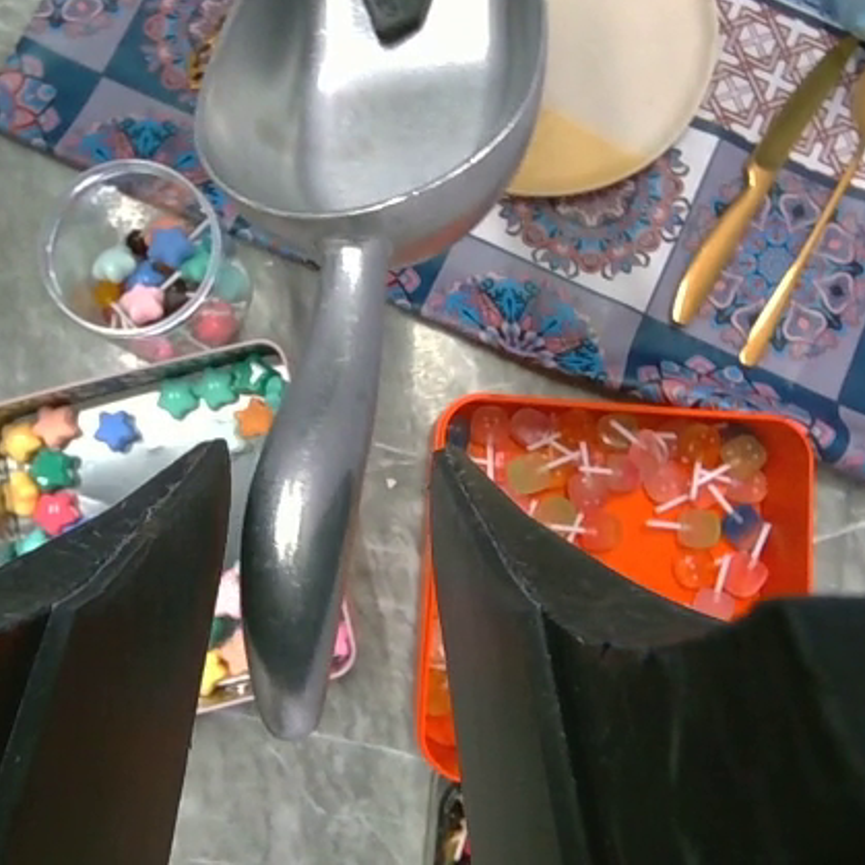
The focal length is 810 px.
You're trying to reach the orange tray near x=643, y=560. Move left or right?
right
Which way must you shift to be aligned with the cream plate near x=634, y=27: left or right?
right
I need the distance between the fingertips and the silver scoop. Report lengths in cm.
9.4 cm
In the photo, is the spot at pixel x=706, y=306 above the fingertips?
yes
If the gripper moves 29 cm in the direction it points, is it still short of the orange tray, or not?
no
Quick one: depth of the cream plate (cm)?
47.5 cm
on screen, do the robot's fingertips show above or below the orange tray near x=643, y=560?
above
